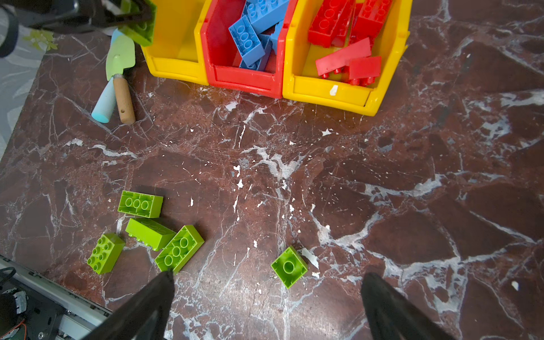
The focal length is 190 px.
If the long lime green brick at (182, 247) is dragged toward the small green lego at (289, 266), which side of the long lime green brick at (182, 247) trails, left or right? Left.
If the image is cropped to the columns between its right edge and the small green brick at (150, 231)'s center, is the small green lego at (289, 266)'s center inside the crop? Yes.
